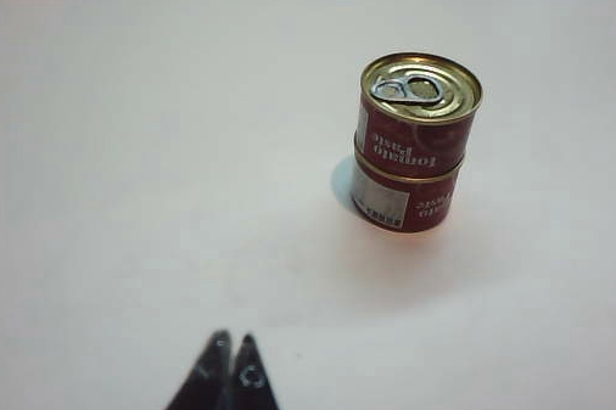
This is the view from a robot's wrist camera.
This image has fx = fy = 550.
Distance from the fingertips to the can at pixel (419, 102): 6.8 inches.
